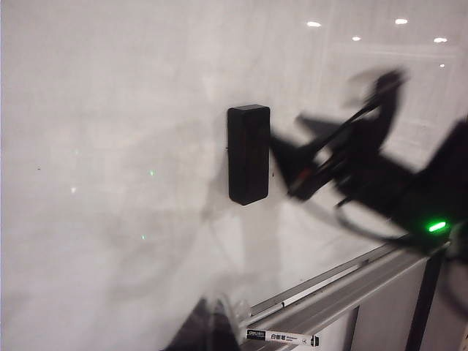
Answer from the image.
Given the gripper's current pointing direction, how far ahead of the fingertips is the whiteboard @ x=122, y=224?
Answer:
In the pointing direction, the distance still to close between the jaws and the whiteboard is 8.9 inches.
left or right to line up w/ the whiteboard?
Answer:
The whiteboard is positioned to the gripper's left.
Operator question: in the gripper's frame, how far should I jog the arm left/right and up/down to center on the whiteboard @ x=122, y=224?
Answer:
To line the gripper up with the whiteboard @ x=122, y=224 in its own frame, it should move 4.8 inches left and 5.7 inches down.
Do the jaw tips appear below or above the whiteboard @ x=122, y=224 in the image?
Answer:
The jaw tips appear below the whiteboard @ x=122, y=224 in the image.
